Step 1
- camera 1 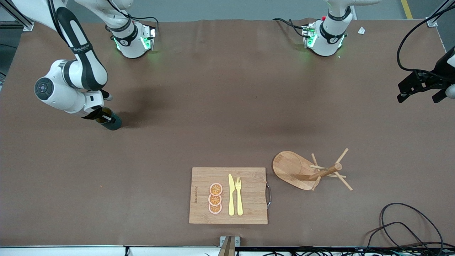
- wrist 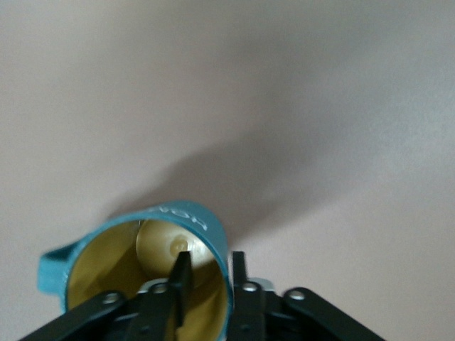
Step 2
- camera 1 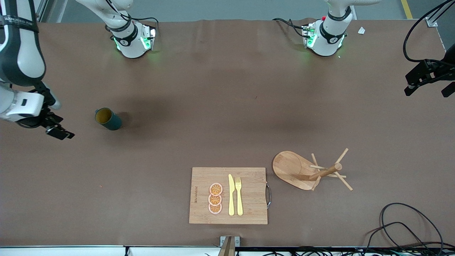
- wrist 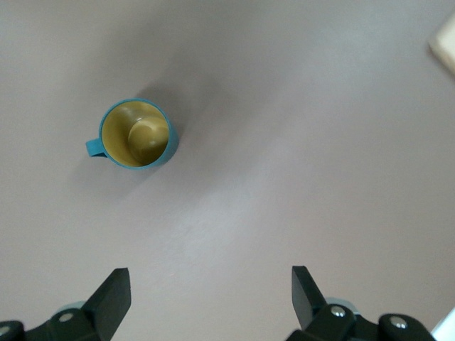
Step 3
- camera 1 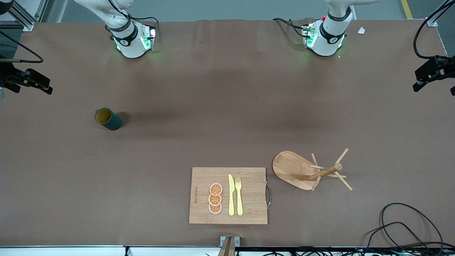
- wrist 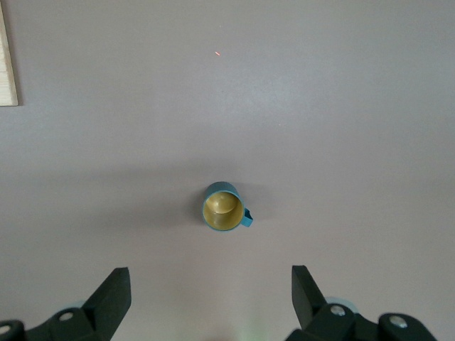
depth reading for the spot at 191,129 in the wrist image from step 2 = 40 centimeters
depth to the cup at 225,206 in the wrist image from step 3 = 60 centimeters
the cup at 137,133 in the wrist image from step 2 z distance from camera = 39 centimeters
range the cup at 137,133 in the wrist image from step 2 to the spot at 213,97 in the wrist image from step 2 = 12 centimeters
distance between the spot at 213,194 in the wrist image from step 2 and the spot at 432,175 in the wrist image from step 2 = 35 centimeters
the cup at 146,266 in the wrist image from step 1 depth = 20 centimeters
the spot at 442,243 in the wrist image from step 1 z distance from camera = 22 centimeters
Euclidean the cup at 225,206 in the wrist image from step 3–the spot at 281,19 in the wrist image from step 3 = 40 centimeters
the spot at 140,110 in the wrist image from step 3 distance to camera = 56 centimeters
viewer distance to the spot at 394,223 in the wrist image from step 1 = 22 centimeters
